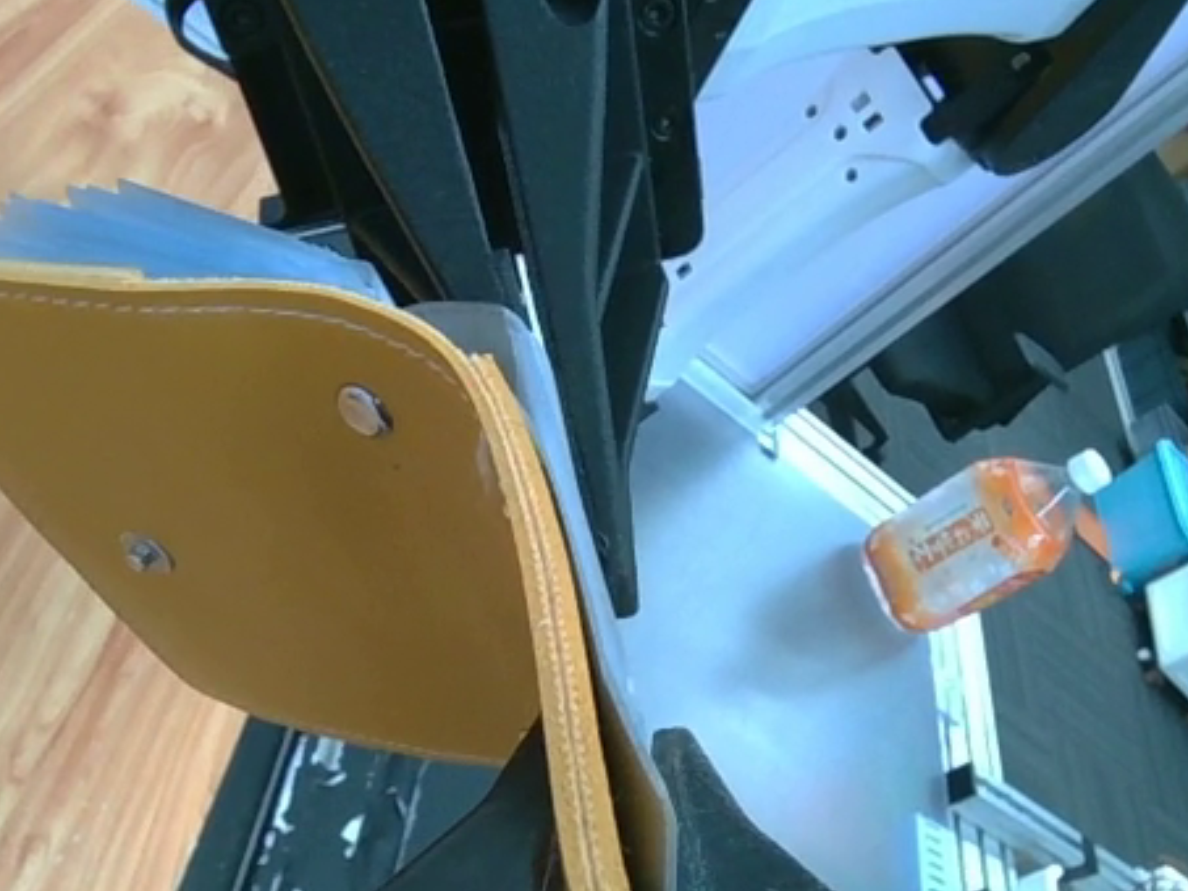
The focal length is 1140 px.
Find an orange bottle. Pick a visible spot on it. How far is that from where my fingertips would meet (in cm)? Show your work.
Where the fingertips would meet: pixel (628, 729), depth ~ 14.9 cm
Orange bottle: pixel (971, 543), depth ~ 89.1 cm
Forward = object depth - fingertip depth = 89.1 - 14.9 = 74.2 cm
Right of the fingertips ~ 26.6 cm
Down from the fingertips ~ -5.4 cm
Straight-line distance = sqrt(forward**2 + right**2 + down**2) = sqrt(74.2**2 + 26.6**2 + (-5.4)**2) = 79.0 cm
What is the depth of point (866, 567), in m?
0.975
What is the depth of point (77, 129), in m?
0.606
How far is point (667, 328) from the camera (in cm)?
53.7
